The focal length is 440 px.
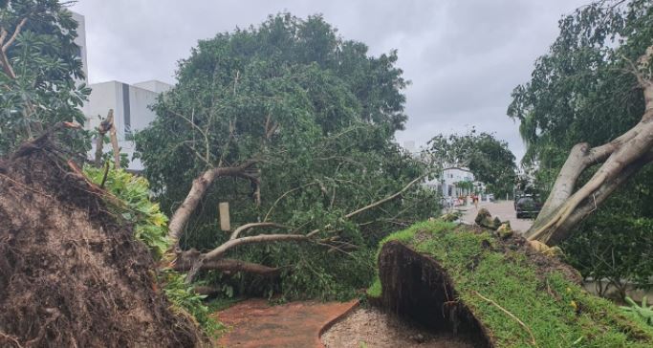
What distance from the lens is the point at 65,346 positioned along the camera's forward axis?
213 centimetres

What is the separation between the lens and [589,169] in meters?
7.15

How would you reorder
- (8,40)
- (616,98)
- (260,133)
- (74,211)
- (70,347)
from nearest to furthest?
(70,347) < (74,211) < (8,40) < (616,98) < (260,133)

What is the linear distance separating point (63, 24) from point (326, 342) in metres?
5.34

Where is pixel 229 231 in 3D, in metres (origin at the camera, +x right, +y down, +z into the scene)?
(-1.64, 0.98, 7.45)

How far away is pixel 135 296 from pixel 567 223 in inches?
204

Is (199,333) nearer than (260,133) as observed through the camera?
Yes

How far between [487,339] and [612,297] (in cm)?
454

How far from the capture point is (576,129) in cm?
753

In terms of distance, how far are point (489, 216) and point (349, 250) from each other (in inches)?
126

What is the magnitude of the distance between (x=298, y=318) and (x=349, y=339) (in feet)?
2.81

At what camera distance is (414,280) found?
520cm

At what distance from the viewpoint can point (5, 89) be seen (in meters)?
4.21

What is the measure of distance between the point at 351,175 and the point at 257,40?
8561 mm

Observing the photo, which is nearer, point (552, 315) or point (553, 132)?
point (552, 315)

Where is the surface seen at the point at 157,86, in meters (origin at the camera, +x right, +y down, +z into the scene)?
(-7.71, -3.99, 20.02)

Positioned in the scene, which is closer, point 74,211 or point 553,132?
point 74,211

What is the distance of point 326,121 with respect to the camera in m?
10.1

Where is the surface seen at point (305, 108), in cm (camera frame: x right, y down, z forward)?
(-38, -119, 800)

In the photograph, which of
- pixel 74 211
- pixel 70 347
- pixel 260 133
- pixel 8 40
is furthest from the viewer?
pixel 260 133

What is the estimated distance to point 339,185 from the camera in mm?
7363

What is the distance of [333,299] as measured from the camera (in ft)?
22.0

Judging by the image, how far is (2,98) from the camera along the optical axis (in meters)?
4.07
